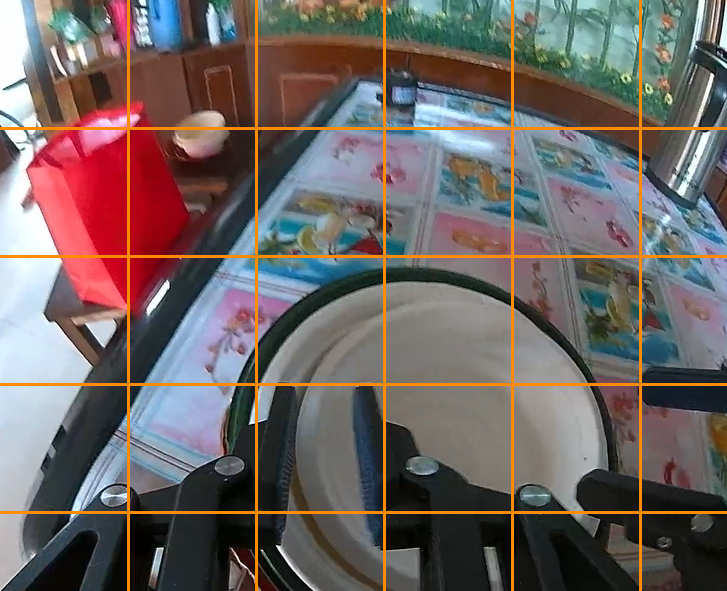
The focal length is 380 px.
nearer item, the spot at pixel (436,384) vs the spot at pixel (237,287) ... spot at pixel (436,384)
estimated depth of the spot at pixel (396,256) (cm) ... 30.9
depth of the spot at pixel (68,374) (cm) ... 94.1
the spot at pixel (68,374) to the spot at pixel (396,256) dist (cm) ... 121.6
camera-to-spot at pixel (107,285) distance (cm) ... 52.3
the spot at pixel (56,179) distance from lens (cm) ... 37.7
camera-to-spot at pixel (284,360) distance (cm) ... 13.7
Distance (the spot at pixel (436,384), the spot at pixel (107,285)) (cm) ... 58.5
